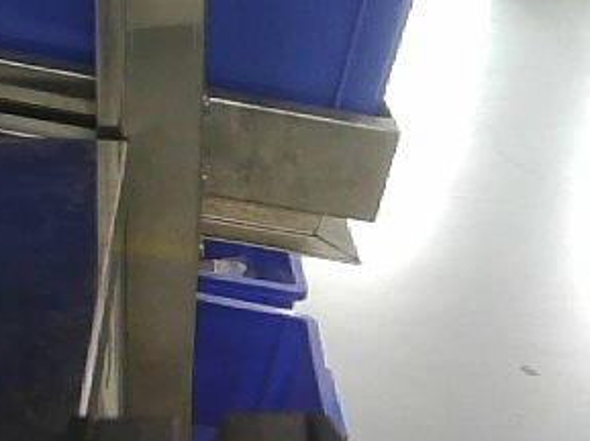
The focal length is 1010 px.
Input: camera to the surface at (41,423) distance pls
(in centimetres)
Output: 34.8 centimetres
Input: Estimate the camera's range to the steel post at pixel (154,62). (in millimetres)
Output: 607 millimetres
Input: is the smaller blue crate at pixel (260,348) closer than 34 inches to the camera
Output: no
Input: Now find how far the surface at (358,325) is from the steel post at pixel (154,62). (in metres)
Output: 1.515 metres
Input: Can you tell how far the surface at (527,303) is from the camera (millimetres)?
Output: 2186 millimetres
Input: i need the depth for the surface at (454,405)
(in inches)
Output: 71.7 inches
